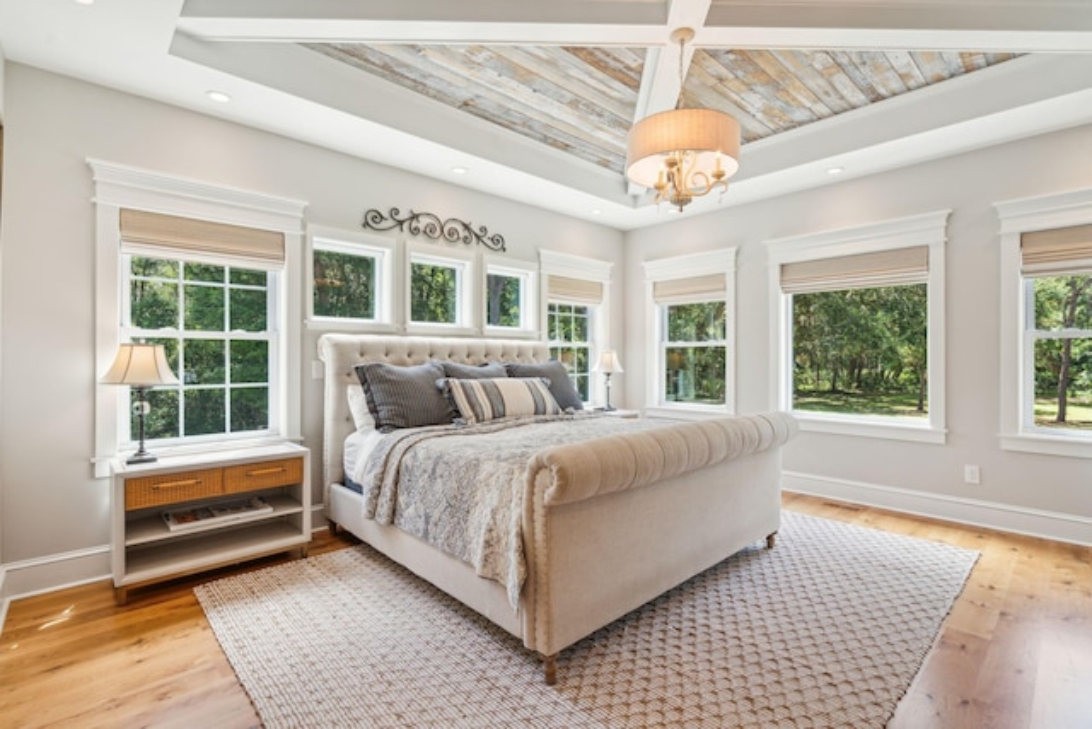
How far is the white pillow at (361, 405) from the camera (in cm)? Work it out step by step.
Opposite edges: (350, 384), (367, 430)
Actual size: about 31.2 cm
Size in pixels = sqrt((367 - 350)^2 + (430 - 384)^2) = 49 px
Focal length: about 520 px
Distance from the camera = focal length * actual size / size in pixels = 520 * 31.2 / 49 = 331.1 cm
